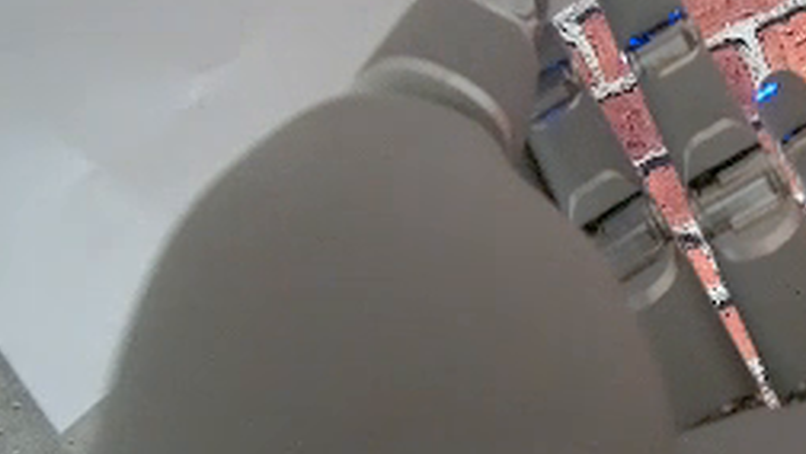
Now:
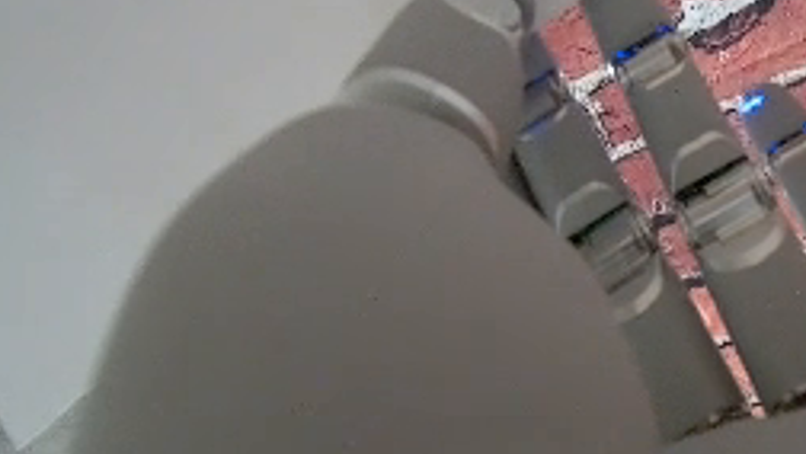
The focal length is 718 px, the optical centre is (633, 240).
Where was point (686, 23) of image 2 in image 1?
out of view
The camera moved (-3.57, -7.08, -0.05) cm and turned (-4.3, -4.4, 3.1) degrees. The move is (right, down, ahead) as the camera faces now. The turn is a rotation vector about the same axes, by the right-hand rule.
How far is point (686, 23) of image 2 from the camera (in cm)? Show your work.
Same point in image 1: out of view, so can't triangulate
Depth ≈ 57.6 cm
